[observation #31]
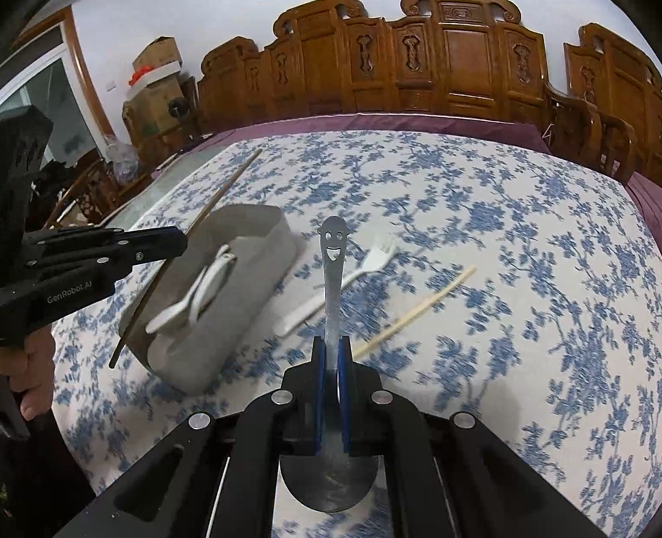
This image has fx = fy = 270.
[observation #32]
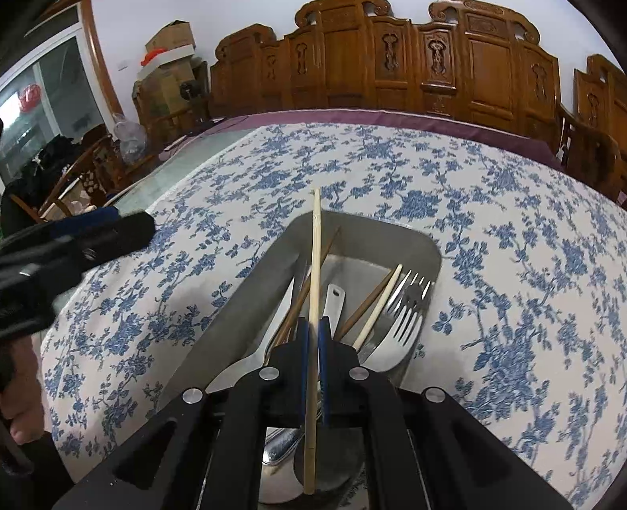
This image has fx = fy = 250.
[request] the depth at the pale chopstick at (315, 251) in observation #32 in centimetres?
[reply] ~15 centimeters.
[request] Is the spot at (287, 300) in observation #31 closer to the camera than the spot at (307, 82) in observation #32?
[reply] Yes.
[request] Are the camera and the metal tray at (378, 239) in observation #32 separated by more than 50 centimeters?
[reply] No.
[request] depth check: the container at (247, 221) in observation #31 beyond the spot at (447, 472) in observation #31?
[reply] Yes.
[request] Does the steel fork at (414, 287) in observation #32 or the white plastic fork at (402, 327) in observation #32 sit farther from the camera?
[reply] The steel fork.
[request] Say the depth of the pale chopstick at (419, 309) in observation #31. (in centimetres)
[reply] ~22 centimeters.
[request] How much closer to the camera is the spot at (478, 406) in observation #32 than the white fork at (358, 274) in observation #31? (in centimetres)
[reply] 14 centimeters.
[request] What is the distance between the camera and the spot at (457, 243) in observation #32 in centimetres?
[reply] ~22 centimeters.
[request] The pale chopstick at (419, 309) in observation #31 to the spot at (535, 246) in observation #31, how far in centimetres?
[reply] ~17 centimeters.
